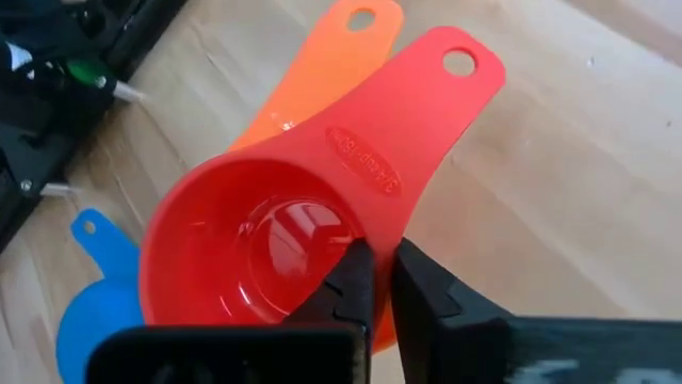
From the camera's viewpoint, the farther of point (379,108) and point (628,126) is point (628,126).
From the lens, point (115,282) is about 0.21 m away.
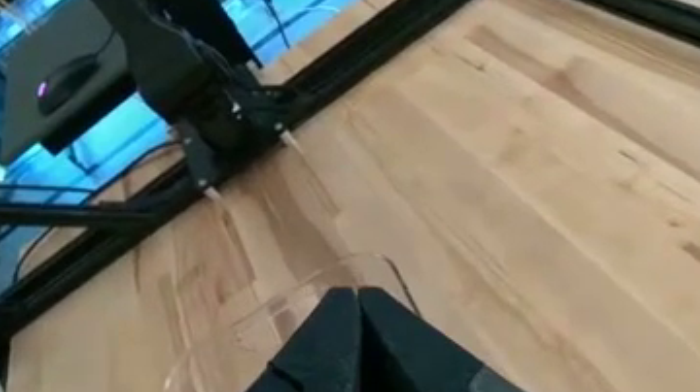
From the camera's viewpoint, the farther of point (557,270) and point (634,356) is point (557,270).
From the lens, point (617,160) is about 0.48 m away.
